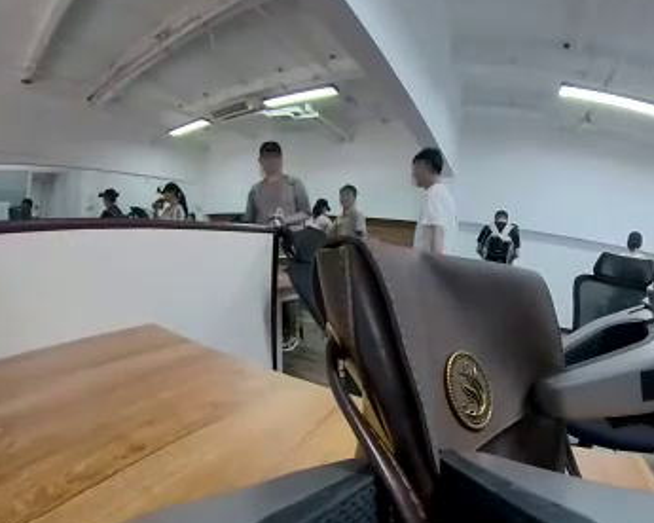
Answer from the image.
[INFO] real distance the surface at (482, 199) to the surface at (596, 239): 181 cm
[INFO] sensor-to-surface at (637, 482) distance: 14 cm
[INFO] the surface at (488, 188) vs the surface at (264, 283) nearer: the surface at (264, 283)
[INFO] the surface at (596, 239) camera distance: 290 cm
